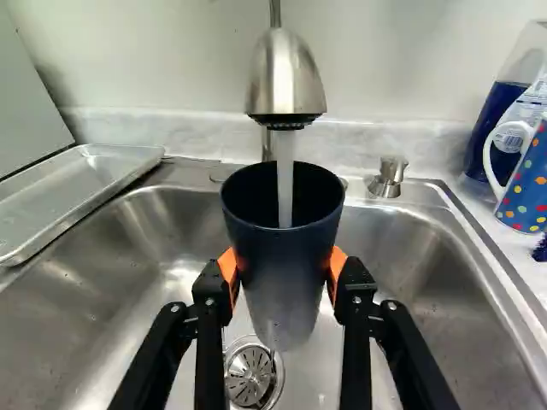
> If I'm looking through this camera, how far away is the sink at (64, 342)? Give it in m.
0.28 meters
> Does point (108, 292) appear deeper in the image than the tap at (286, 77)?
yep
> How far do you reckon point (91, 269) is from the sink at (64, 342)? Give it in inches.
4 inches
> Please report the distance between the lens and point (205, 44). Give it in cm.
36 centimeters
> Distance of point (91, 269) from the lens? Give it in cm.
31 centimeters
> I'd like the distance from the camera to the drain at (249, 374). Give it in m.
0.34 meters
